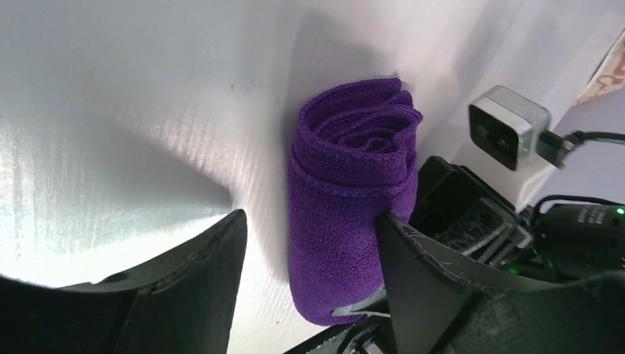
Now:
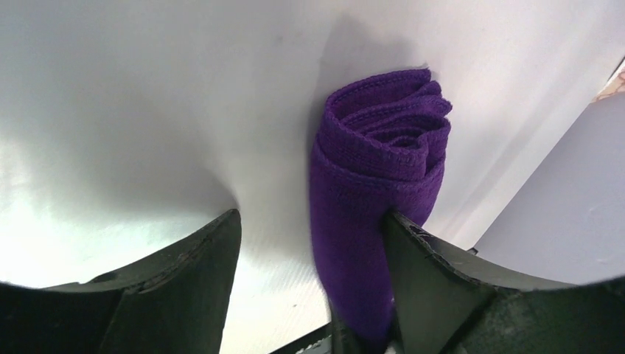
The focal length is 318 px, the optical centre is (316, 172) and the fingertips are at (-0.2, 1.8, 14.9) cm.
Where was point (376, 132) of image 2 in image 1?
[345, 137]
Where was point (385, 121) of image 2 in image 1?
[353, 126]
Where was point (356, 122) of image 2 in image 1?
[326, 131]
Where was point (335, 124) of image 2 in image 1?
[312, 138]
